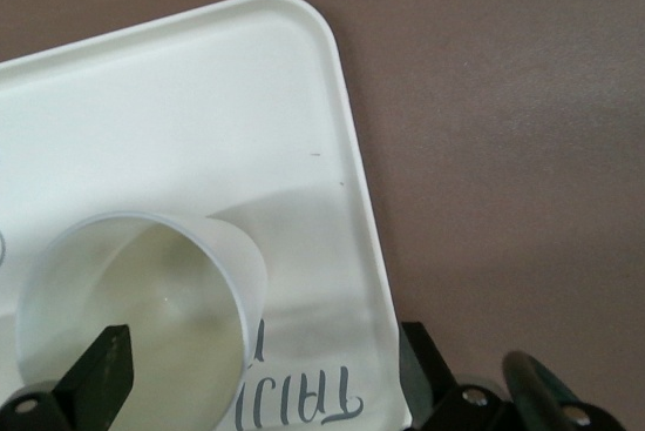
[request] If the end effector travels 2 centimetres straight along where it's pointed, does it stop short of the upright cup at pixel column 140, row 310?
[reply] Yes
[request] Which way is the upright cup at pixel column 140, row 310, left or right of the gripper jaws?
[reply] left
